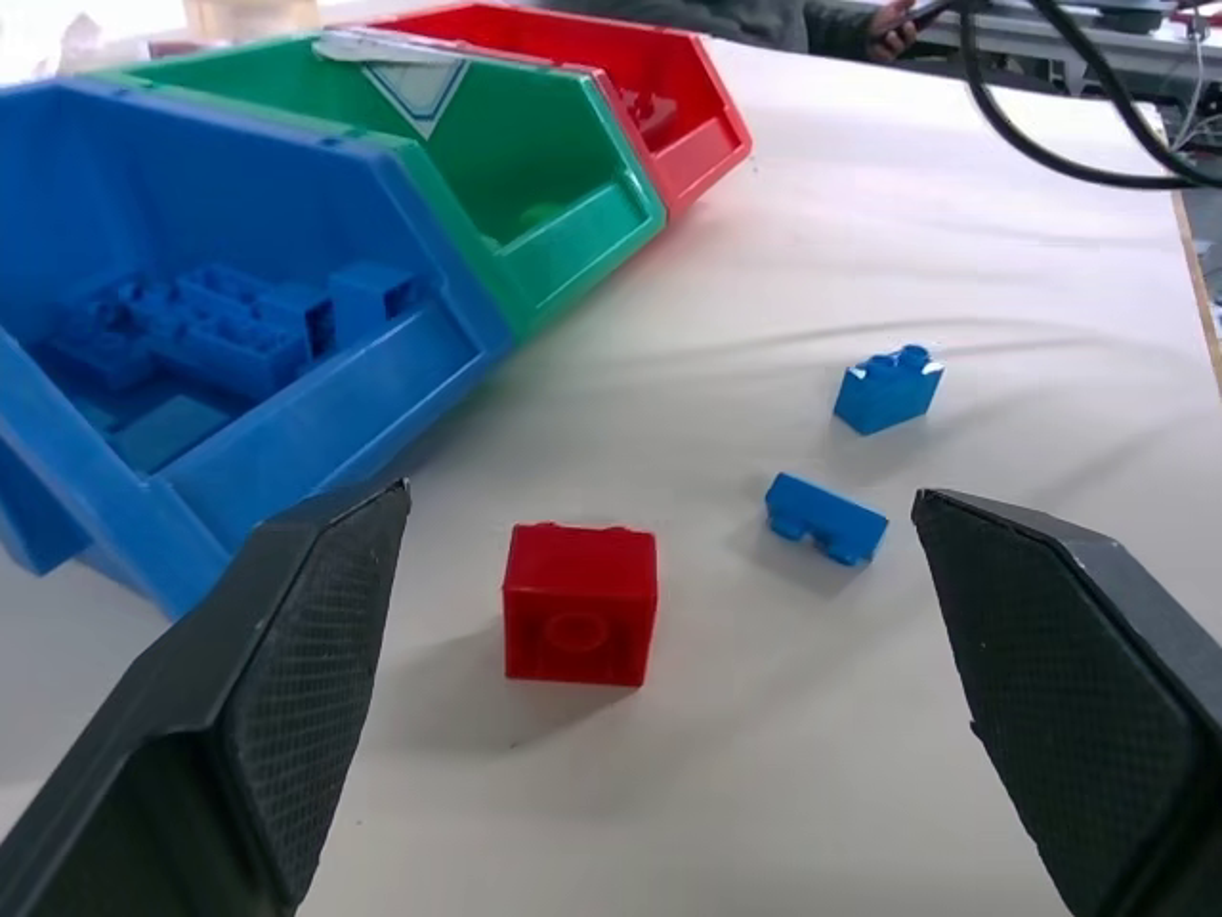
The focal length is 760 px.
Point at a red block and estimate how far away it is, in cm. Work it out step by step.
Location: (579, 604)
Endpoints: (503, 597), (658, 610)
Span in the image = √((658 − 503)² + (610 − 597)²) = 156 px
True span ≈ 3.1 cm
Distance from the camera = focal length × true span / span in the image = 760 × 3.1 / 156 = 15.1 cm
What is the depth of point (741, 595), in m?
0.188
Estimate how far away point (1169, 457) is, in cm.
24.2
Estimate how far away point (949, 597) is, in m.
0.094
